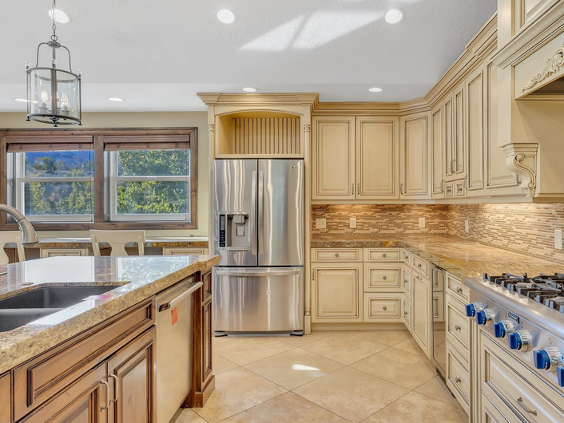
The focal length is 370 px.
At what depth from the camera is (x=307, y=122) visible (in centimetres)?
374

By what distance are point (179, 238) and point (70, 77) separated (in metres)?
2.35

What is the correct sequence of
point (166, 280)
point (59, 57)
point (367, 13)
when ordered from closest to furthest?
point (166, 280), point (367, 13), point (59, 57)

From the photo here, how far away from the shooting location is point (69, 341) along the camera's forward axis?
123 centimetres

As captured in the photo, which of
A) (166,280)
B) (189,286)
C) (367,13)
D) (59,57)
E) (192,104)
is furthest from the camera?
(192,104)

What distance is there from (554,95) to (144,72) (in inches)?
124

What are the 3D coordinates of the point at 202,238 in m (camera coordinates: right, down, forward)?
(-0.86, 0.30, 4.26)

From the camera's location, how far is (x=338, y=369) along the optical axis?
282 cm

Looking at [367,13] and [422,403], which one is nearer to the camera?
[422,403]

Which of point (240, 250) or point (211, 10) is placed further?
point (240, 250)

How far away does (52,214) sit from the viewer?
480cm

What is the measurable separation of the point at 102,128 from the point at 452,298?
428 centimetres

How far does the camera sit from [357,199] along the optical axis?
12.8ft

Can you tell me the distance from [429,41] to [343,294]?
2.44 m

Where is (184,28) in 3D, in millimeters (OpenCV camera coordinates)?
(-746, -1431, 2960)

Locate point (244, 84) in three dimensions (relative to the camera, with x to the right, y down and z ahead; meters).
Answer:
(-0.34, -1.18, 3.48)

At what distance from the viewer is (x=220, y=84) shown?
348 centimetres

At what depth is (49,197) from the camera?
4.82 metres

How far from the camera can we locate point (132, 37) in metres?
3.09

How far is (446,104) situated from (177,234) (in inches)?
129

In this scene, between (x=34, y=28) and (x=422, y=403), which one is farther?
(x=34, y=28)

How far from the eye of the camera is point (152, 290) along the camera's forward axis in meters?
1.73

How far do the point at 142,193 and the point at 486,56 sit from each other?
3943 millimetres
